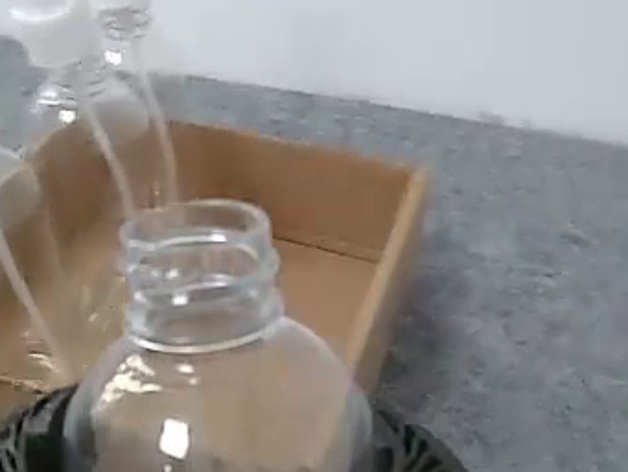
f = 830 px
Between the point at [387, 382] and the uncapped bottle at [203, 356], the one lying at greater depth is the point at [387, 382].
The distance from the camera to the point at [8, 236] is 23.8 cm.
Checking the point at [547, 229] against the point at [534, 373], the one with less depth is the point at [534, 373].
